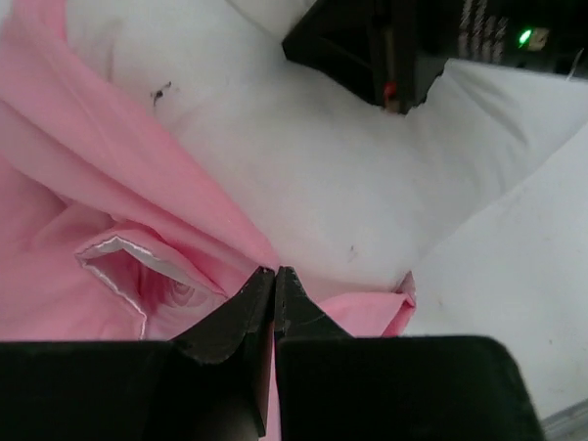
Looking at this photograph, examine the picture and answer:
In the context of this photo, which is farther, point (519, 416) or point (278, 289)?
point (278, 289)

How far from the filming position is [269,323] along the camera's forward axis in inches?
3.45

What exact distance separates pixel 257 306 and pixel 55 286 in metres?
0.339

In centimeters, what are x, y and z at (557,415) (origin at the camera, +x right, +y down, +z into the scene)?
(28.2, 20.8, 40.3)

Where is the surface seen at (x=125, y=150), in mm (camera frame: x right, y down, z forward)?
(-127, -53, 288)

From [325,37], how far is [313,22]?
0.010 m

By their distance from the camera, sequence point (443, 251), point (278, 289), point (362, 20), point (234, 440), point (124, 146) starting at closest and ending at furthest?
point (234, 440) < point (278, 289) < point (362, 20) < point (124, 146) < point (443, 251)

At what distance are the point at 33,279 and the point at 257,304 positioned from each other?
1.141 feet

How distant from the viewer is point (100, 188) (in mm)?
294

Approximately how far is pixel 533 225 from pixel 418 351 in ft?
1.482

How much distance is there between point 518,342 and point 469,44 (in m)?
0.359

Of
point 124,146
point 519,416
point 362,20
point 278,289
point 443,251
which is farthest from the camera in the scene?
point 443,251

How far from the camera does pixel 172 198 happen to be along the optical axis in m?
0.288

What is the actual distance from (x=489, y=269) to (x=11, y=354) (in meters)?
0.434

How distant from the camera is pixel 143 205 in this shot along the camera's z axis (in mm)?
293

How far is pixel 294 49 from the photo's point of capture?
0.777 feet

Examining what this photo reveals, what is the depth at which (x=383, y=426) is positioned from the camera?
0.095 feet

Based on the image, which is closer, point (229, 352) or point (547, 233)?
point (229, 352)

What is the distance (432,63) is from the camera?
17.7cm

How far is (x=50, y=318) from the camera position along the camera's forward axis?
0.354 metres

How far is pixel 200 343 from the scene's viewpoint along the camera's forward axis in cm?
7.5

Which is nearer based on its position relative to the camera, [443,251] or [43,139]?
[43,139]

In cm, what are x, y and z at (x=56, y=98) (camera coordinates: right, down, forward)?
(-17.7, -9.1, 28.3)
